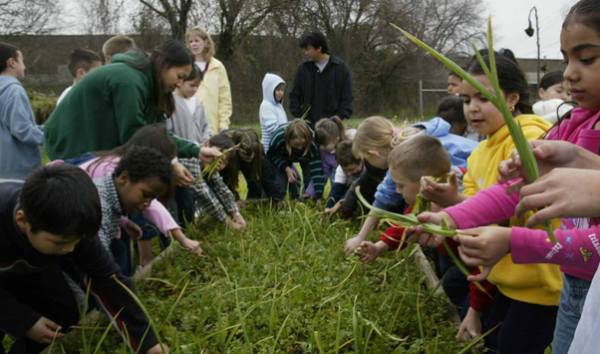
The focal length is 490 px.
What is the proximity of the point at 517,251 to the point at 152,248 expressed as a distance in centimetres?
340

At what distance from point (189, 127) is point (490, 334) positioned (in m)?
3.27

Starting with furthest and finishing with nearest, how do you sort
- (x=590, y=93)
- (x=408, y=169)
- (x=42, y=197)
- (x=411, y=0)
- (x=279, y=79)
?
(x=411, y=0), (x=279, y=79), (x=408, y=169), (x=42, y=197), (x=590, y=93)

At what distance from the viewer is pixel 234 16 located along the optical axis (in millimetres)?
16959

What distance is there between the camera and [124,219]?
3.17 meters

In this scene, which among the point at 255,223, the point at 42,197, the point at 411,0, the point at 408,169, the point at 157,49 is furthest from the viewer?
the point at 411,0

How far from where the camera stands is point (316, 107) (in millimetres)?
6587

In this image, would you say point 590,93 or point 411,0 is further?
point 411,0

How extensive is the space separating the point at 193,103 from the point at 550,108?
350 centimetres

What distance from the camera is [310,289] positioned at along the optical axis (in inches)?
112

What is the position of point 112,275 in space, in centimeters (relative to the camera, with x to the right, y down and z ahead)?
(-85, 45, 223)

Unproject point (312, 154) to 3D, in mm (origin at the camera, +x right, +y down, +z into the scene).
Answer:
(135, -249, 5352)

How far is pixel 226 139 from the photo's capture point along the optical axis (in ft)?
14.6

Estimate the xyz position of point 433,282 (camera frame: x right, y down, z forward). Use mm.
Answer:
(800, 635, 2966)

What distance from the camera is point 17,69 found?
459 centimetres

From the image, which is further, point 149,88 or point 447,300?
point 149,88

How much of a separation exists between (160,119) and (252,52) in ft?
48.5

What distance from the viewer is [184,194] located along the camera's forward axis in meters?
4.46

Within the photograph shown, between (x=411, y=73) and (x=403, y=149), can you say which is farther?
(x=411, y=73)

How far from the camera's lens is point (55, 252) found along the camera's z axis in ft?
6.77

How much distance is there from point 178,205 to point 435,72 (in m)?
16.1

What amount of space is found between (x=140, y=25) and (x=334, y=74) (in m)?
11.9

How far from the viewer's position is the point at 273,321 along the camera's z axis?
243 centimetres
